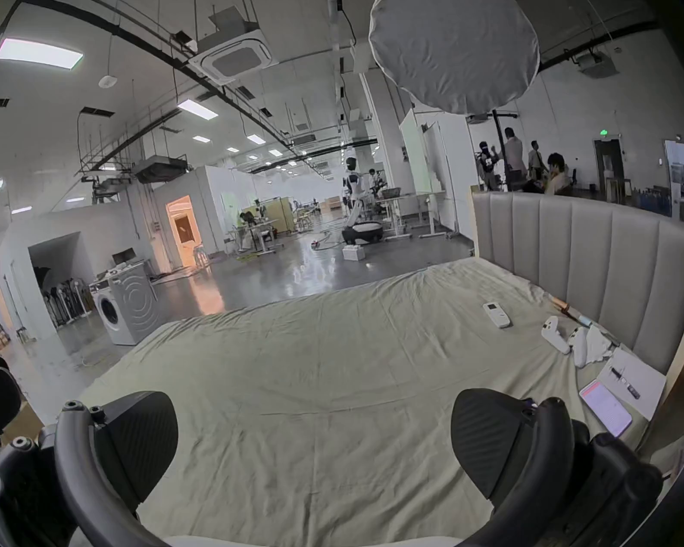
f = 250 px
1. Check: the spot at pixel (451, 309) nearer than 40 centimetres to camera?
no
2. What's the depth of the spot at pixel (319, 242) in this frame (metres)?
5.47 metres
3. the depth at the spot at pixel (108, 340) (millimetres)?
2247 millimetres
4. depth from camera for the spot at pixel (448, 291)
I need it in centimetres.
95 centimetres
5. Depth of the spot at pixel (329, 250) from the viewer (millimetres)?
4616 millimetres
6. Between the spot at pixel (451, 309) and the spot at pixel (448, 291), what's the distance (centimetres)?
15 centimetres
